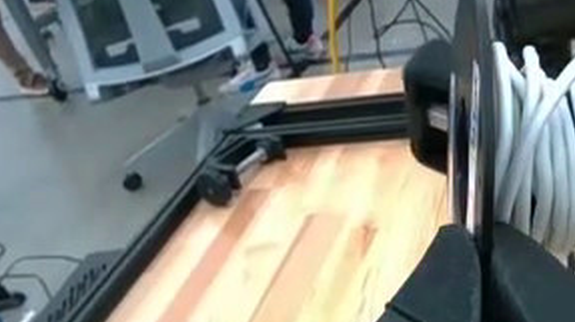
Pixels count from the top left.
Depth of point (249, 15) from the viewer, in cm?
237.8

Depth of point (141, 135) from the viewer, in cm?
299.8

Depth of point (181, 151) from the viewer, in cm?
271.3

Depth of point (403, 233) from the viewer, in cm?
57.3

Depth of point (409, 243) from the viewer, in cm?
56.0

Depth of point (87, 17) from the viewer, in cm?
224.4

